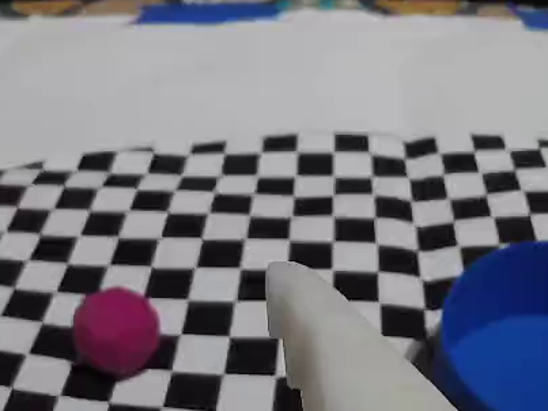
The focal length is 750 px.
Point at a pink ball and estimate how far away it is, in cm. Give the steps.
Location: (116, 324)
Edge pixels: (75, 317), (157, 344)
Span in pixels = √((157 - 75)² + (344 - 317)²) = 86 px
Physical span ≈ 3.2 cm
Depth = focal length · physical span / span in pixels = 750 · 3.2 / 86 = 27.9 cm
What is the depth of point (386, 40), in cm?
52.8
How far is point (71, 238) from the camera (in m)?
0.355
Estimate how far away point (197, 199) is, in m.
0.373
